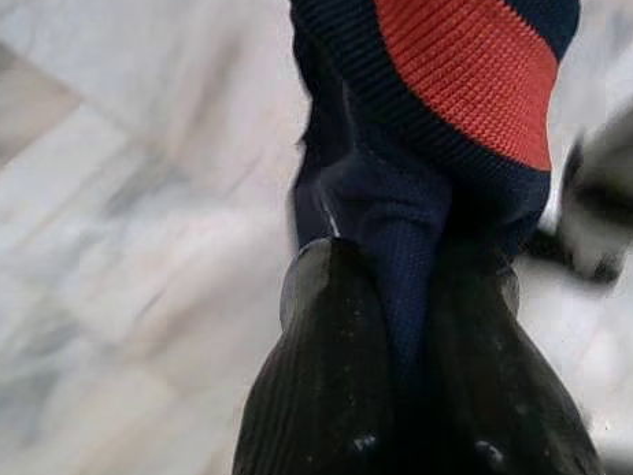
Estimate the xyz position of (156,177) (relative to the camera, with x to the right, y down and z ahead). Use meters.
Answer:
(-0.250, -0.095, 0.891)

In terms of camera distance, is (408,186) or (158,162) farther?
(158,162)

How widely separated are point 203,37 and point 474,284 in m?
0.94

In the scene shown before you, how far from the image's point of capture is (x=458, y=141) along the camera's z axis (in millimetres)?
70

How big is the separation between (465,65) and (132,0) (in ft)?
3.33

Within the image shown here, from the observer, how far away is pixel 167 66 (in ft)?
3.03

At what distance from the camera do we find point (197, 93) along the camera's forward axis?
910 mm

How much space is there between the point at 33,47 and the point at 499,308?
1065mm

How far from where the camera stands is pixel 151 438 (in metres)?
0.83

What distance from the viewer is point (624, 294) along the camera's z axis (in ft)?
2.60

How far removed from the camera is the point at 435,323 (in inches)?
2.55

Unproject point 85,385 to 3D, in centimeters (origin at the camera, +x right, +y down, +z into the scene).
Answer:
(-34.2, 22.0, 85.1)

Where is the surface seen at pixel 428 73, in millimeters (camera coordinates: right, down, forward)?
(14, -20, 67)

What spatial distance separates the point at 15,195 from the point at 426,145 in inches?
38.36

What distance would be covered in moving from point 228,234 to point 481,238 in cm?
80.0

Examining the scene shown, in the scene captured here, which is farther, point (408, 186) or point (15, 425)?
point (15, 425)

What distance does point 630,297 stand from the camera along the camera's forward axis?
0.79 meters

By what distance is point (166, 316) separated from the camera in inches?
33.40

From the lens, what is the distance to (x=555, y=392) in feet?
0.19

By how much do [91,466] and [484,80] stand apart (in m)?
0.92
